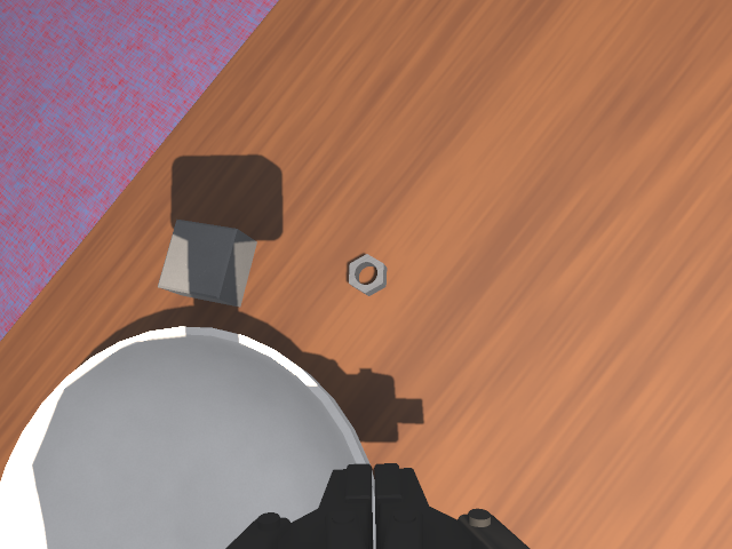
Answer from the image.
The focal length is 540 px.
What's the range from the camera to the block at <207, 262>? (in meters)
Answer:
The block at <207, 262> appears at a camera distance of 0.250 meters.
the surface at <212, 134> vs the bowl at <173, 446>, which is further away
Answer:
Between the surface at <212, 134> and the bowl at <173, 446>, the more distant from the lens is the surface at <212, 134>.
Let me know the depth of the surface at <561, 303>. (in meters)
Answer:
From where the picture was taken, the surface at <561, 303> is about 0.235 meters away.
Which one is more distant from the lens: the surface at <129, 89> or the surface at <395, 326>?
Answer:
Between the surface at <129, 89> and the surface at <395, 326>, the one lying at greater depth is the surface at <129, 89>.
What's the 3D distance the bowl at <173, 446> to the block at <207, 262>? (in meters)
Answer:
The actual distance between the bowl at <173, 446> and the block at <207, 262> is close to 0.088 meters.
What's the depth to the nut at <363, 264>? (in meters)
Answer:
From where the picture was taken, the nut at <363, 264> is about 0.253 meters away.
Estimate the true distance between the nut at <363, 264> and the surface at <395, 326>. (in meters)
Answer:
The distance from the nut at <363, 264> to the surface at <395, 326> is 0.032 meters.
